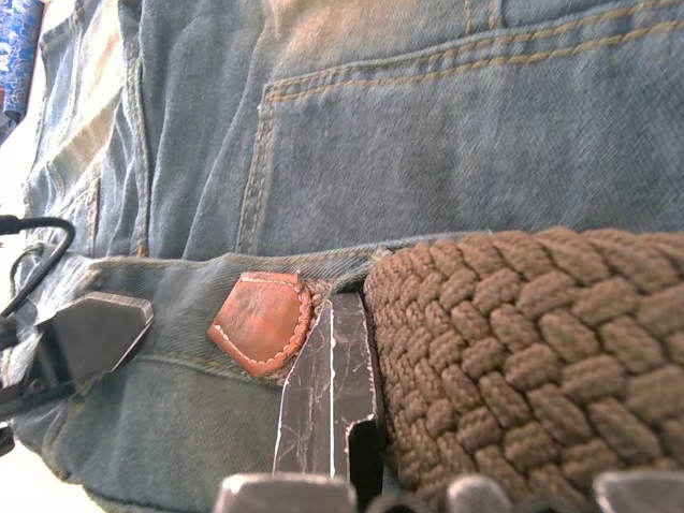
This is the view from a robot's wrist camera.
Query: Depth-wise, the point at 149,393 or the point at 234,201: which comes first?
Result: The point at 149,393, by the look of it.
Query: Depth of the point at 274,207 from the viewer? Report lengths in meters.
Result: Somewhere near 0.158 m.
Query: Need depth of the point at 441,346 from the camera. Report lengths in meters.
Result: I'd say 0.064 m.
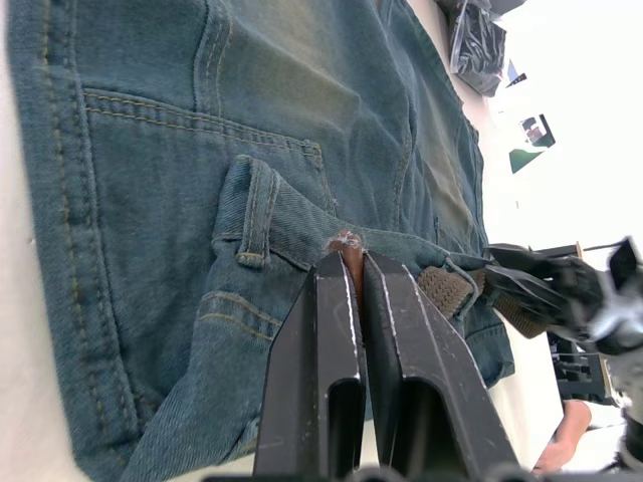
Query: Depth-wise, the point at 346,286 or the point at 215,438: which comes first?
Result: The point at 346,286, by the look of it.
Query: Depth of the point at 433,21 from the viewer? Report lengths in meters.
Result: Somewhere near 0.554 m.
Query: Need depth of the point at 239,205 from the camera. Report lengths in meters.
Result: I'd say 0.170 m.
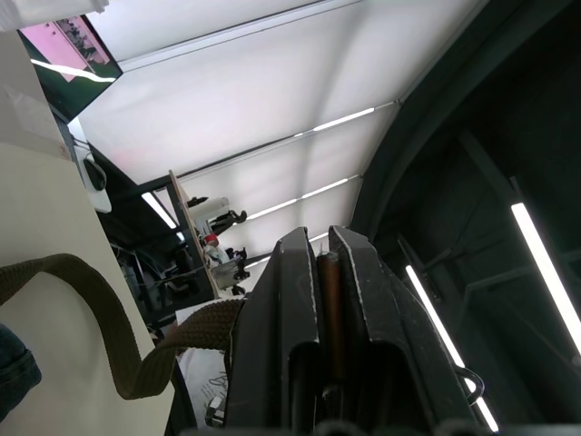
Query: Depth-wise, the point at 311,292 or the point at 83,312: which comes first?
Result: The point at 311,292, by the look of it.
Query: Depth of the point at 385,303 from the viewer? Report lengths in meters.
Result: Somewhere near 0.064 m.
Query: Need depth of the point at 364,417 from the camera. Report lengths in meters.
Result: I'd say 0.064 m.
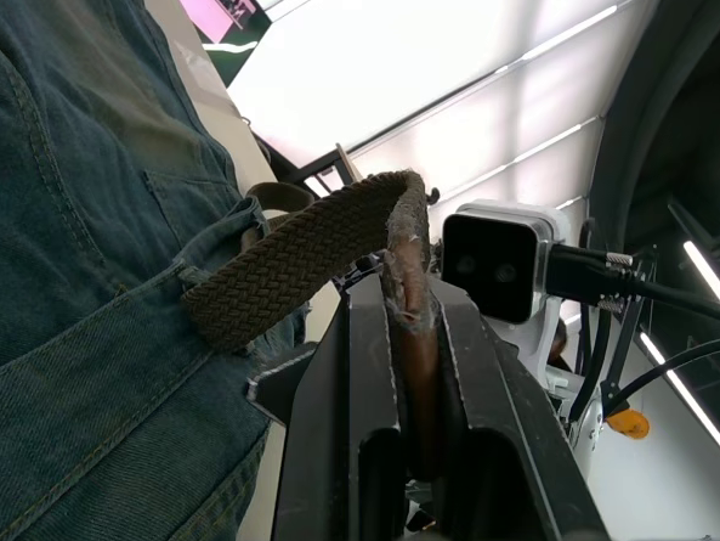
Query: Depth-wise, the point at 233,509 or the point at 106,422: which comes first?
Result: The point at 106,422, by the look of it.
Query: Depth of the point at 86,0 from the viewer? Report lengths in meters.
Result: Somewhere near 0.347 m.
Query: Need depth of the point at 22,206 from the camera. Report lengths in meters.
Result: I'd say 0.185 m.
